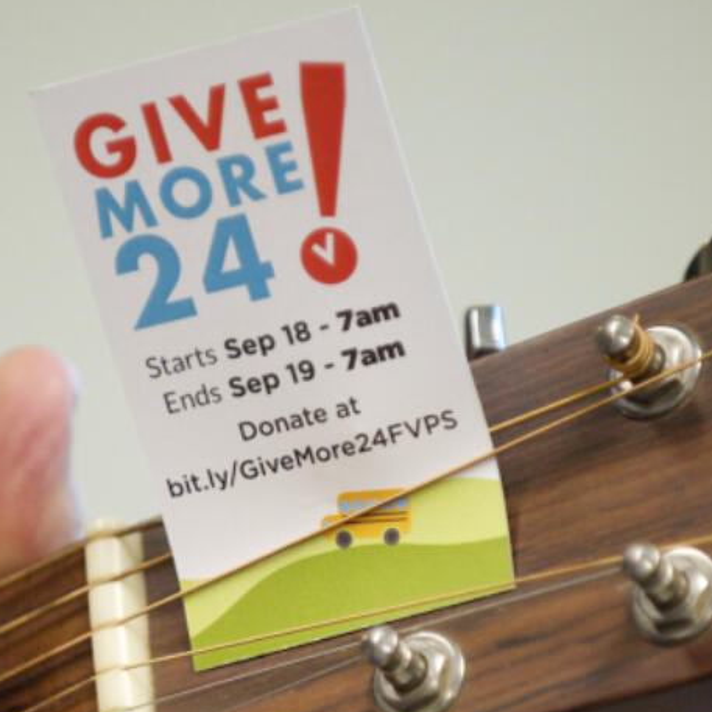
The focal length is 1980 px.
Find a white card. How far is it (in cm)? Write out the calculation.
Pixel: (274, 309)
Endpoints: (184, 56), (396, 595)
Span in the image = √((396 - 184)² + (595 - 56)²) = 579 px
Actual span ≈ 8.7 cm
Distance from the camera = focal length × actual span / span in the image = 1980 × 8.7 / 579 = 29.8 cm
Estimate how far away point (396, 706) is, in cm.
30.3
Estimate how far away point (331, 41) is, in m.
0.28
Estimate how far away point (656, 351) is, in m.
0.30
